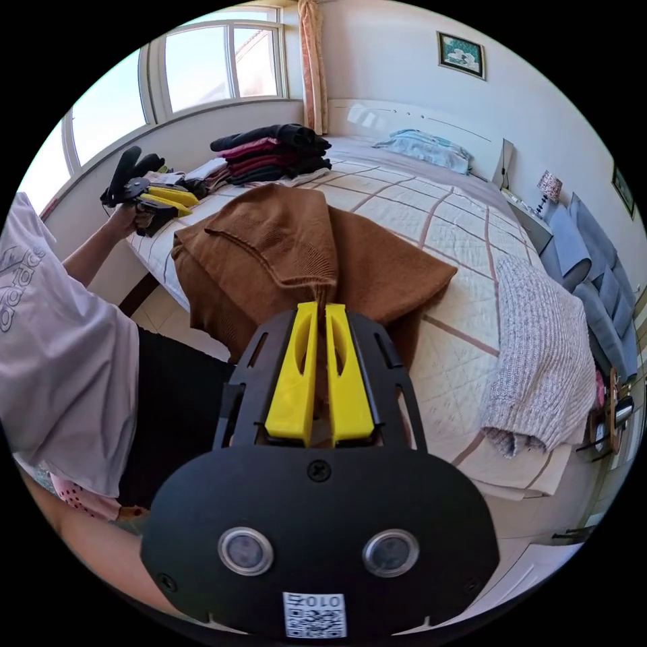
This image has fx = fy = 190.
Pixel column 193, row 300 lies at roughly 0.29 m from the camera.
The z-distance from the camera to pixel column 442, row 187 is 0.52 m.
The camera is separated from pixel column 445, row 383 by 0.18 m.
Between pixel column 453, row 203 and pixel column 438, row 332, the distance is 0.54 m.
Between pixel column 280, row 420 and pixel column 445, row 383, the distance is 0.19 m.
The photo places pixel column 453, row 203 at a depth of 0.43 m.
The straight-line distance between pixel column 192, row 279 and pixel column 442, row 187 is 0.88 m.
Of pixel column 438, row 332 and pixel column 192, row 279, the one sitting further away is pixel column 192, row 279.
